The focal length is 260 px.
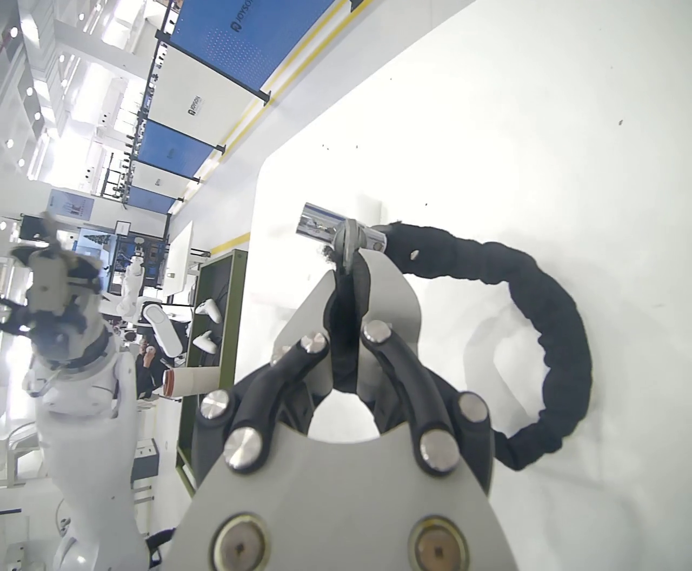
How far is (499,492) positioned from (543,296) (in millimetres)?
172

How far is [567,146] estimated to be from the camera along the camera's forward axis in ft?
0.683

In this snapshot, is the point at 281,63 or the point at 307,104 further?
the point at 281,63

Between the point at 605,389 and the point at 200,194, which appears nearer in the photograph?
the point at 605,389

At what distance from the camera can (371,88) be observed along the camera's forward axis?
0.404 m

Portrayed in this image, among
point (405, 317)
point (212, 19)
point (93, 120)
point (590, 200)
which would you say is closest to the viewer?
point (405, 317)

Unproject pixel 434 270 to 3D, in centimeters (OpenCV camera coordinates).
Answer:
(5.5, -0.3, 16.1)

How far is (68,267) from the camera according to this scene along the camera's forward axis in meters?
0.178

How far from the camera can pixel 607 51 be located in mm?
190

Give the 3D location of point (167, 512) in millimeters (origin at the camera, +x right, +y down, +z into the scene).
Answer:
(-2442, 3230, 3239)

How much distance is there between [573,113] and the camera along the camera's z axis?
0.678 feet

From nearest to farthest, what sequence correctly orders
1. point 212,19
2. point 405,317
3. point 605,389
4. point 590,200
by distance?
point 405,317, point 605,389, point 590,200, point 212,19

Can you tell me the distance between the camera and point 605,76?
7.51 inches

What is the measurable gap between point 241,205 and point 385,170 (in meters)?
3.126

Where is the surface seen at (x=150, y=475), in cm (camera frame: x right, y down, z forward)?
(-298.9, 304.5, 367.8)

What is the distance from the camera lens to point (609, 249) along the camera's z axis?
0.181m

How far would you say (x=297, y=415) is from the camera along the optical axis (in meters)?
0.080

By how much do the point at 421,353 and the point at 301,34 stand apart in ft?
10.865

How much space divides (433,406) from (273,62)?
11.920ft

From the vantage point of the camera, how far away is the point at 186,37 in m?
2.340

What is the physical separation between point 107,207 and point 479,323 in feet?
22.858

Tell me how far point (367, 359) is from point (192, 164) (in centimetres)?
530.6

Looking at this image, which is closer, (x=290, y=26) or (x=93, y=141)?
(x=290, y=26)
